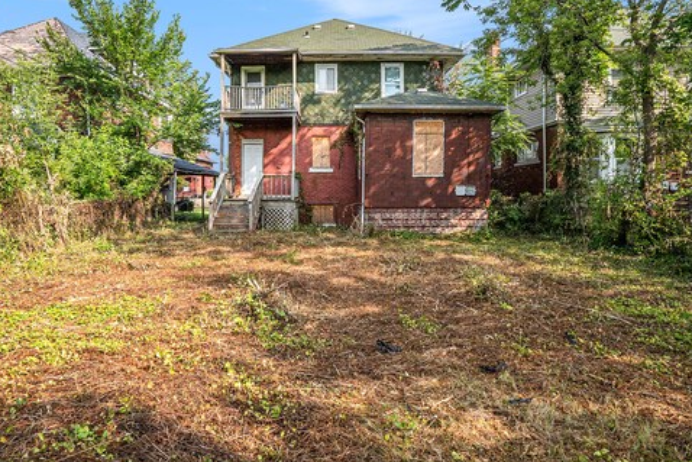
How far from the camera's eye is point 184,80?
61.2ft

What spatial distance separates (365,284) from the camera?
7.12m

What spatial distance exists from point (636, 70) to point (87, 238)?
52.4ft

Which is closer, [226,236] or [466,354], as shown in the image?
[466,354]

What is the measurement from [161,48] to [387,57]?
32.9 ft

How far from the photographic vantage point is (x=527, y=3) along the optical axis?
1156 cm

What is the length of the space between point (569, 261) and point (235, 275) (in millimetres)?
7192

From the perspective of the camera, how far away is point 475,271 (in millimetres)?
7983

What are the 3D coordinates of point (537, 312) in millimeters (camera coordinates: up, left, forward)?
(-1043, -2508, 5689)

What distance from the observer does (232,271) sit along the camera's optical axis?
7.78 metres

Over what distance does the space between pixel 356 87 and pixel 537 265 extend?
38.3 ft

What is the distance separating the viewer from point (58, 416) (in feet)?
9.43

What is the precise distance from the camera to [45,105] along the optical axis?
13.5 m

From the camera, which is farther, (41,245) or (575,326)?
(41,245)

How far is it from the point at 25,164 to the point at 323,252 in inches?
282

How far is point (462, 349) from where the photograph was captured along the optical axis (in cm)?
443

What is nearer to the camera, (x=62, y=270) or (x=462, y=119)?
(x=62, y=270)

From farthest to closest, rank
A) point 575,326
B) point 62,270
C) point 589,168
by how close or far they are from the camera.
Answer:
1. point 589,168
2. point 62,270
3. point 575,326

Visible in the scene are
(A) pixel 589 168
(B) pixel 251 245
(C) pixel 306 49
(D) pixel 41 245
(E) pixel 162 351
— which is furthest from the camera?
(C) pixel 306 49

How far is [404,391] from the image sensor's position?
3.50m

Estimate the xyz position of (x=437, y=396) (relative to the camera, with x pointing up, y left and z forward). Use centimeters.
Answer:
(-129, -72, 345)

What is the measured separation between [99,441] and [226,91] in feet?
51.7

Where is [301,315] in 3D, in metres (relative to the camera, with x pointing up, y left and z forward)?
(-1.04, 0.56, 5.39)
